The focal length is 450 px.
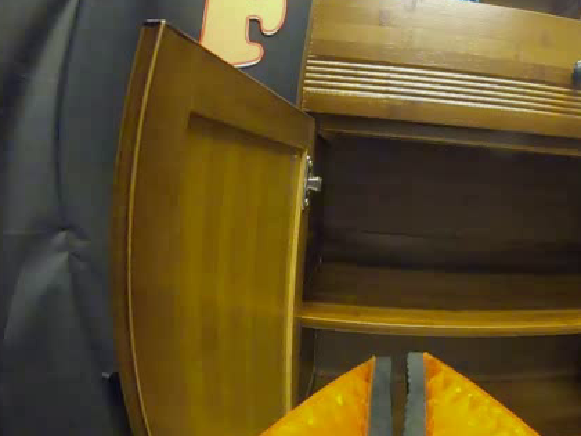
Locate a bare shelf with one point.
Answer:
(486, 309)

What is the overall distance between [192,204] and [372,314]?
1.037 feet

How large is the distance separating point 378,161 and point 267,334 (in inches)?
17.96

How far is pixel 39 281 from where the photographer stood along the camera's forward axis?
90.0 centimetres

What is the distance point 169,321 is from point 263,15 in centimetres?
93.3

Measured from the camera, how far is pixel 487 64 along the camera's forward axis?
1.279ft

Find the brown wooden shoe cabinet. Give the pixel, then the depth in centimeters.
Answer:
(526, 94), 38.4 centimeters

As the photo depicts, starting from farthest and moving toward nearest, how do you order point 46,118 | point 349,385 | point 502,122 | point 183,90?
point 46,118
point 502,122
point 183,90
point 349,385

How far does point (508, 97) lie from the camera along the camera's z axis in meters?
0.387

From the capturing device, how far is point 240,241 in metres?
0.297

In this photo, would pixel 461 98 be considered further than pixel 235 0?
No

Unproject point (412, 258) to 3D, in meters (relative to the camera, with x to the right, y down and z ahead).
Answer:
(0.214, 0.084, 0.764)

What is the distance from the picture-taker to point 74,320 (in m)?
0.979

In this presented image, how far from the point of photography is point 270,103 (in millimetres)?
307

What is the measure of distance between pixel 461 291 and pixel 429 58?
0.366 meters

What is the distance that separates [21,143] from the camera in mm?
845

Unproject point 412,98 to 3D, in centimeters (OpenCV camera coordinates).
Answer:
(11.7, -13.2, 40.4)

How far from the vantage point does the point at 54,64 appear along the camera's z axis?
893 millimetres

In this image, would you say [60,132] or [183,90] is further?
[60,132]
